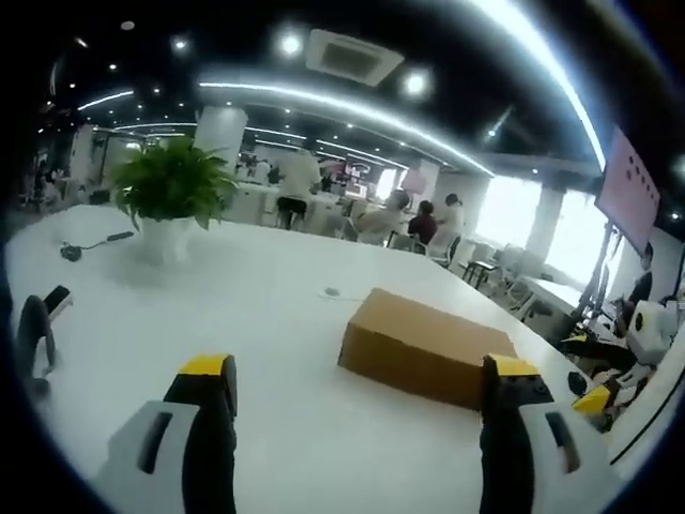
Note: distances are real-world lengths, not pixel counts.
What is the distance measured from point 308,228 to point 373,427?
300.7 cm

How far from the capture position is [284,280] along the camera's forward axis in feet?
1.87

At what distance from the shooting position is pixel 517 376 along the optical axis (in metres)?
0.07

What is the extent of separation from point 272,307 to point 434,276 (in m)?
0.73

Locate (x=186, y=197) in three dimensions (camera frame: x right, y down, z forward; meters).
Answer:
(-0.386, -0.146, 0.398)

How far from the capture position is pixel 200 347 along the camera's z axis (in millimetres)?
272

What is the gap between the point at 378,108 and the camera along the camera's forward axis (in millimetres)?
3449

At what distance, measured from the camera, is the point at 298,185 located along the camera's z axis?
2498mm

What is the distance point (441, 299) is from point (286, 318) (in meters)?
0.52

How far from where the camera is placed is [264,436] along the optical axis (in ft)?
0.60

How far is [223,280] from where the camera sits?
475 millimetres

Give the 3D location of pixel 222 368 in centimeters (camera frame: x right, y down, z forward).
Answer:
(-5.9, 4.8, 8.0)

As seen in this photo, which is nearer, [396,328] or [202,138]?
[396,328]

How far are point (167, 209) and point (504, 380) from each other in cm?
59.8

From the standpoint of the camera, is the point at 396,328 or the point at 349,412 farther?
the point at 396,328

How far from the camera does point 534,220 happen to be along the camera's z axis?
10.502 ft

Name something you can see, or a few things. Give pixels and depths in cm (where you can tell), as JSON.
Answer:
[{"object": "white table", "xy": [214, 311], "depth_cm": 36.5}, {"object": "potted green plant", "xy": [169, 198], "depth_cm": 36.3}, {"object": "black stand", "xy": [32, 332]}, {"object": "closed brown cardboard shoe box", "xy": [426, 348], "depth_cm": 28.4}]
